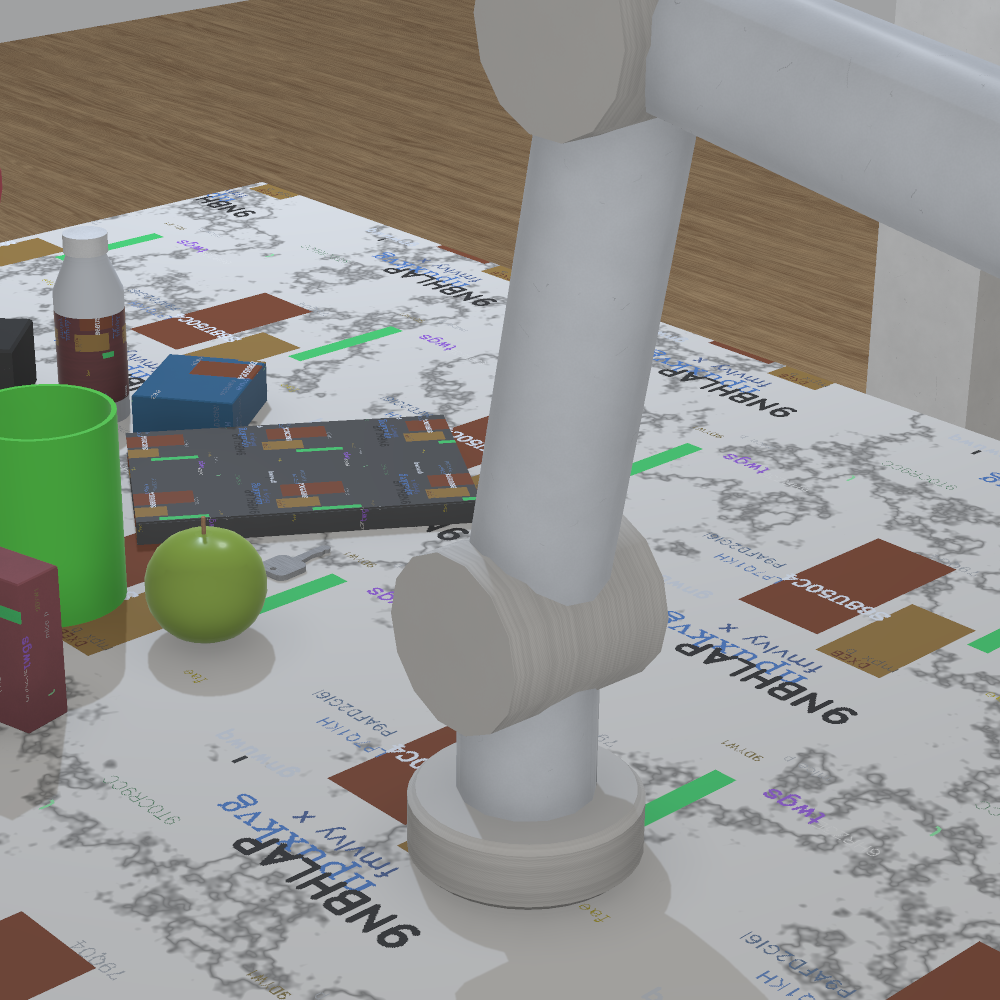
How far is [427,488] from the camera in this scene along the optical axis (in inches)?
59.67

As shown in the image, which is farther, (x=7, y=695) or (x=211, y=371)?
(x=211, y=371)

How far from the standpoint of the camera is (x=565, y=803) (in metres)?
1.117

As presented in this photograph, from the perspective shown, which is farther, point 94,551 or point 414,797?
point 94,551

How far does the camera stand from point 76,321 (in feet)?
5.290

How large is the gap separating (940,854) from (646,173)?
0.393m

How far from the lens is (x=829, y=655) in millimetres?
1346

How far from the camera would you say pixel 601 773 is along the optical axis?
1155 mm

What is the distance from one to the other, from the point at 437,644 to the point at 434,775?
9.2 cm

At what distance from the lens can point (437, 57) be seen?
21.260 ft

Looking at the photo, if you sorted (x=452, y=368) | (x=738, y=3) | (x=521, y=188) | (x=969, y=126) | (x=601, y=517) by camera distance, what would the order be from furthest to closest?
(x=521, y=188) > (x=452, y=368) > (x=601, y=517) > (x=738, y=3) > (x=969, y=126)

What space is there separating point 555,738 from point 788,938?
0.455 feet

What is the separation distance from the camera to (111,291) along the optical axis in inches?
63.56

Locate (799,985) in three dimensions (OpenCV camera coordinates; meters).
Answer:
(0.131, 0.213, 1.058)

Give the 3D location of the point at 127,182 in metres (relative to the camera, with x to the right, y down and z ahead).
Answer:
(-0.830, -0.707, 5.369)

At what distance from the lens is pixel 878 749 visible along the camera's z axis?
4.100 ft

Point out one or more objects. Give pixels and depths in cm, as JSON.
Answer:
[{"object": "key", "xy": [291, 564], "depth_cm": 143.7}, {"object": "book", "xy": [299, 478], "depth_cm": 152.8}]

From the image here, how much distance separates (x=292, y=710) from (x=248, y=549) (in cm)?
10.6
